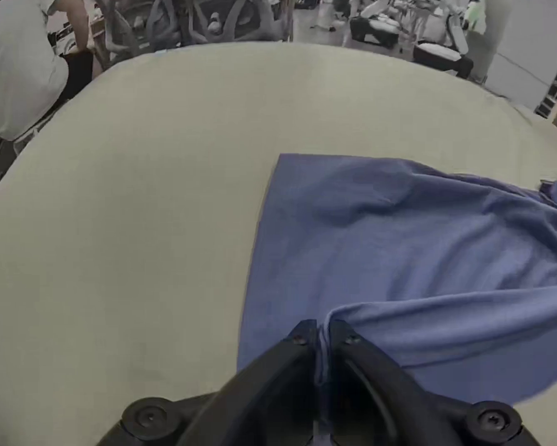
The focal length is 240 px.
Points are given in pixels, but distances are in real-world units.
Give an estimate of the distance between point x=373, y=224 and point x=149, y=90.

The distance is about 577 millimeters.

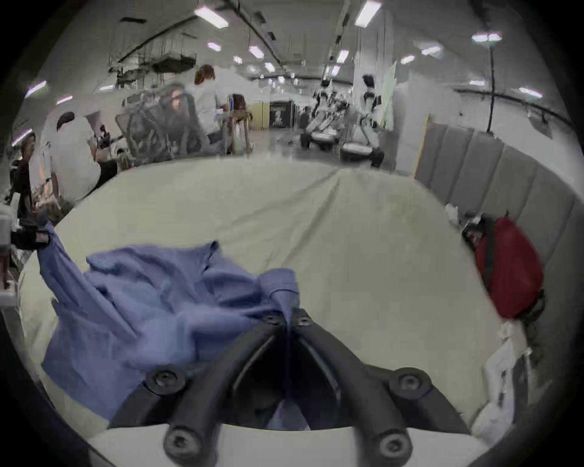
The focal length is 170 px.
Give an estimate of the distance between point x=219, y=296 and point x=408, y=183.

The distance is about 886 millimeters.

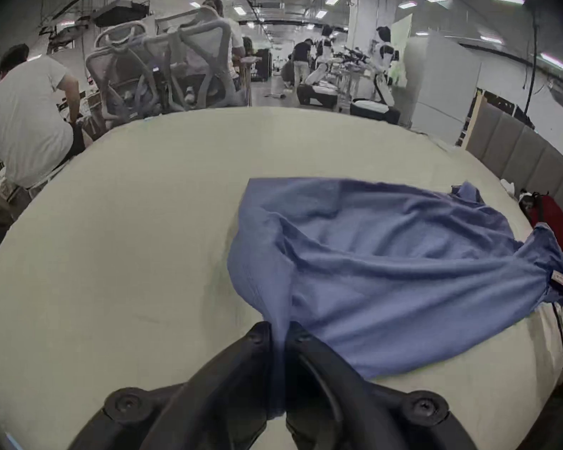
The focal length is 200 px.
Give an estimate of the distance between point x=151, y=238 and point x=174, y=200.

The distance is about 84 millimeters.

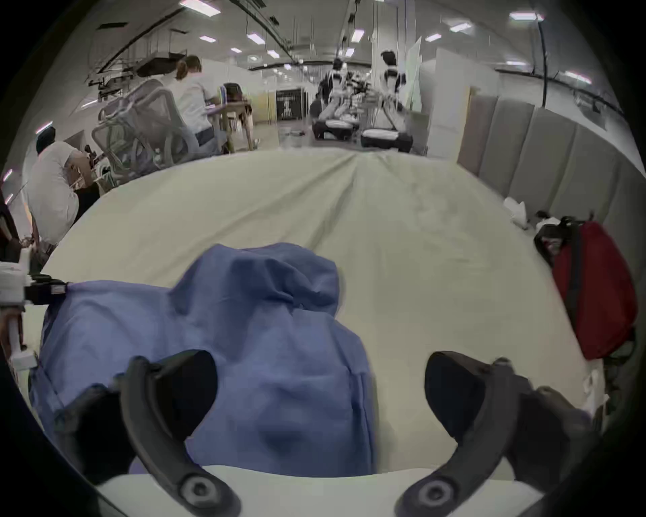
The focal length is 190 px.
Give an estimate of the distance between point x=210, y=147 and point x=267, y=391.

The distance is about 1533 millimeters.

